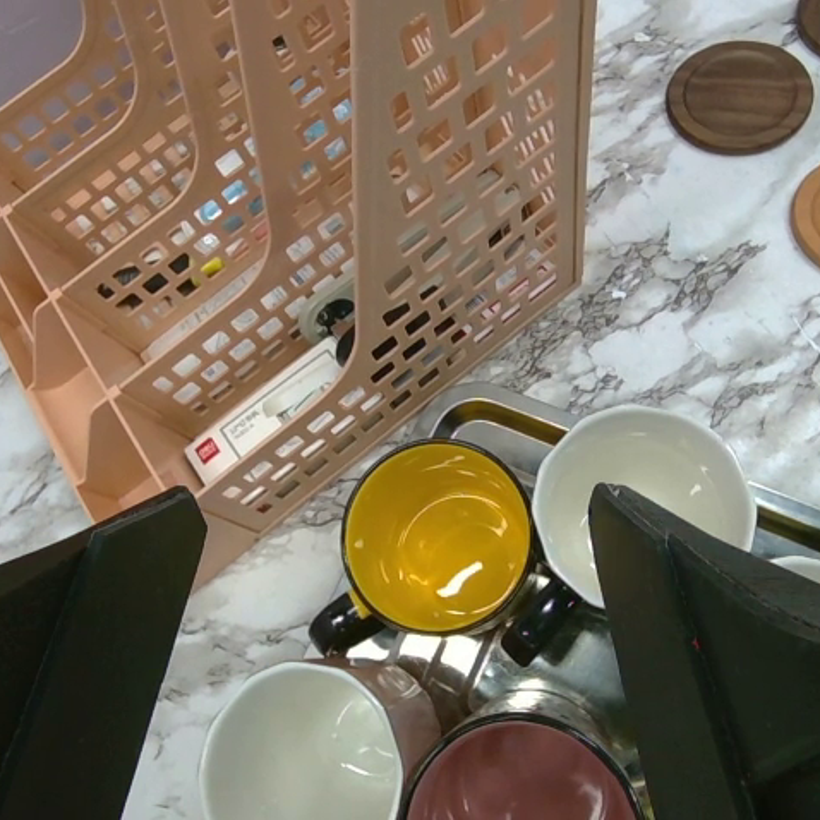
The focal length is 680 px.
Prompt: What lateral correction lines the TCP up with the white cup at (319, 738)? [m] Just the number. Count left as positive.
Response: 0.045

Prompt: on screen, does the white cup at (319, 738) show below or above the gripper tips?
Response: below

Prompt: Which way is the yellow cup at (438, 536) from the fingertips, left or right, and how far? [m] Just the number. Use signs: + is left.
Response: -0.015

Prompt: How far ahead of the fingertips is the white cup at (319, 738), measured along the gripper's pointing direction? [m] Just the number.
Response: 0.008

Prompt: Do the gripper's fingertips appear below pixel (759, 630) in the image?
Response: no

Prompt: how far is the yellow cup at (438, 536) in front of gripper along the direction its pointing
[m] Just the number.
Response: 0.107

